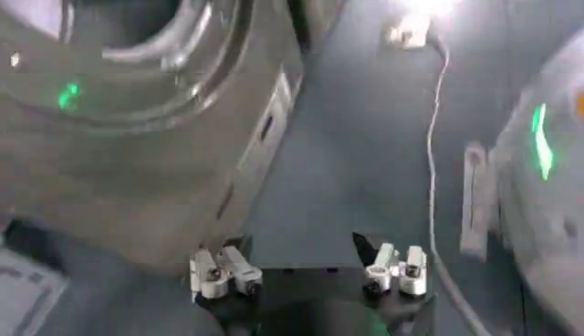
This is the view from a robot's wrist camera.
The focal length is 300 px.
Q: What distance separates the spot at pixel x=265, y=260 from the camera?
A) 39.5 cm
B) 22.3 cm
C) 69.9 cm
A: C)
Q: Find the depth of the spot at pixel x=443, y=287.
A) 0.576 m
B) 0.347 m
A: A)
